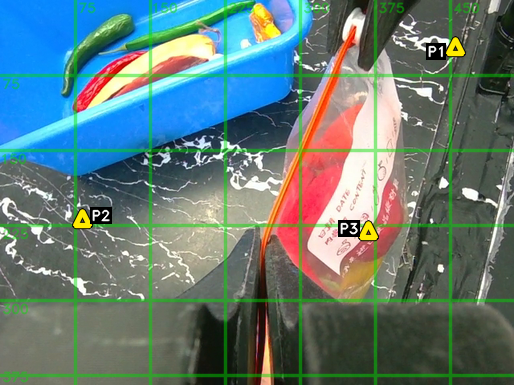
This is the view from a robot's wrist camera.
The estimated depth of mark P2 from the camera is 46.0 cm.
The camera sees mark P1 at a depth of 43.2 cm.
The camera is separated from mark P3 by 20.5 cm.
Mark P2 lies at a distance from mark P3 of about 39.1 cm.
